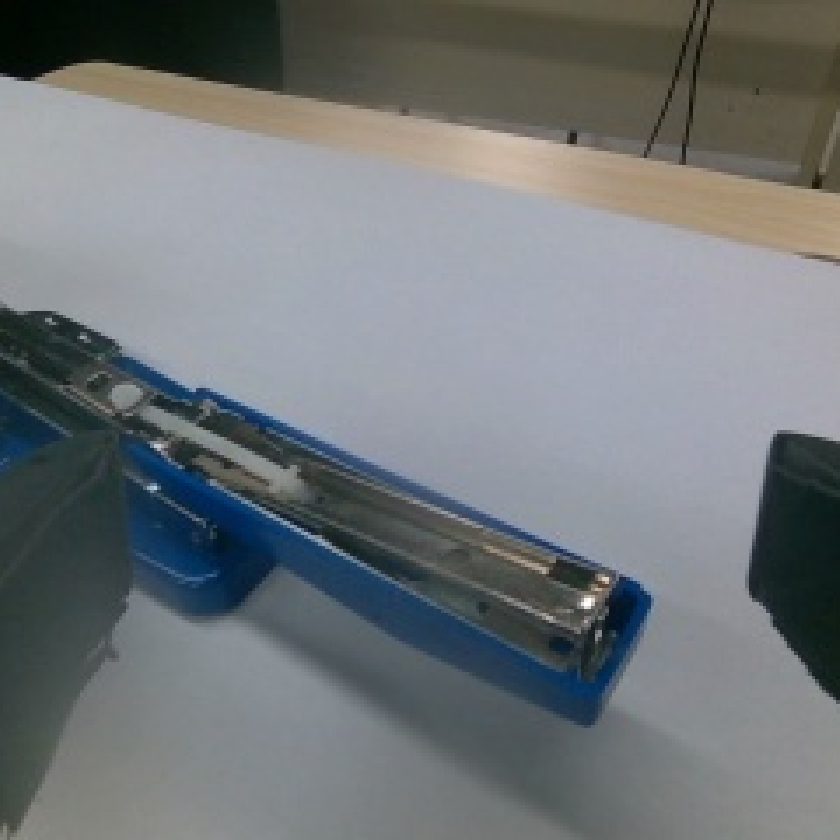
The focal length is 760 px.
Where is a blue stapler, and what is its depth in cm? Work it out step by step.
Location: (253, 498)
Opposite edges: (211, 611), (295, 430)
Size in the image = sqrt((295 - 211)**2 + (611 - 430)**2) = 200 px
Physical size ~ 4.5 cm
Depth = focal length * physical size / size in the image = 760 * 4.5 / 200 = 17.1 cm
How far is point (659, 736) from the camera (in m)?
0.145
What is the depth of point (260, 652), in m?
0.165
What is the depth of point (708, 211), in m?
0.338
